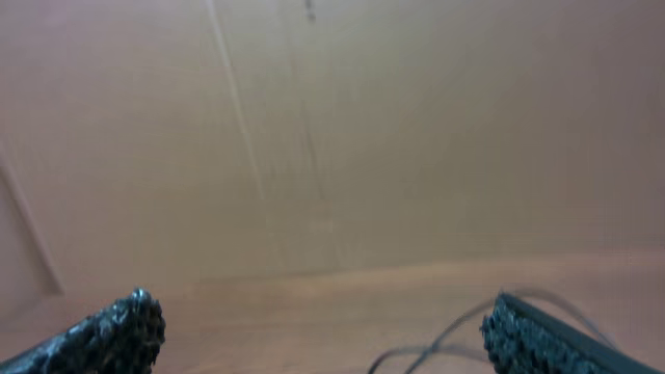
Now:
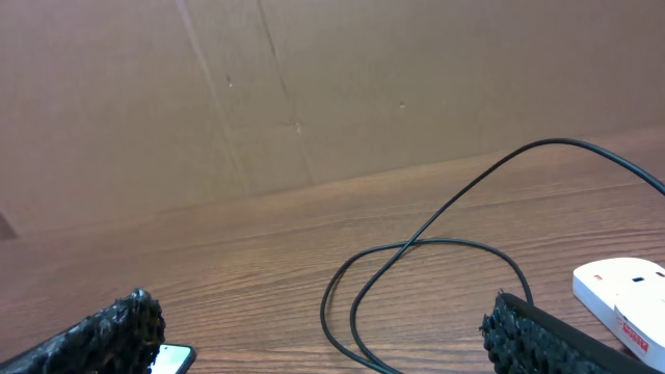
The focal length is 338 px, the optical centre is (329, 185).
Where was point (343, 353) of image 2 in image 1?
out of view
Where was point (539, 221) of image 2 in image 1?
hidden
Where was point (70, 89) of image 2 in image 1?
[135, 173]
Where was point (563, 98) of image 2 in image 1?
[560, 218]
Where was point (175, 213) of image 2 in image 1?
[211, 285]
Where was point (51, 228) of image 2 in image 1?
[93, 285]
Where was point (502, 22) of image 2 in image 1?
[508, 155]
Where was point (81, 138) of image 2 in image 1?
[137, 213]
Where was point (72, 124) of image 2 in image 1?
[131, 200]
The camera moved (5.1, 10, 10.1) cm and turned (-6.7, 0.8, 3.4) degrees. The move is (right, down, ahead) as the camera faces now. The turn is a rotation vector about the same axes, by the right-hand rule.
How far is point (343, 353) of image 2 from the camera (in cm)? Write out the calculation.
Match in image 1: out of view, so can't triangulate
Depth: about 30.2 cm
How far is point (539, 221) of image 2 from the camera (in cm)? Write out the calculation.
Match in image 1: hidden, so can't triangulate
Depth: about 38.9 cm
